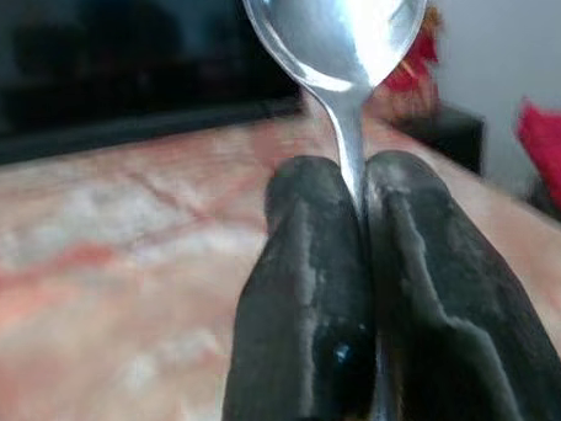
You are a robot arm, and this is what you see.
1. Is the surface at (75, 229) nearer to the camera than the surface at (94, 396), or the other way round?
the surface at (94, 396)
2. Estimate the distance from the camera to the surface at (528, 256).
399 millimetres
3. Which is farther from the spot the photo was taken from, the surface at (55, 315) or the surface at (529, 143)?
the surface at (529, 143)
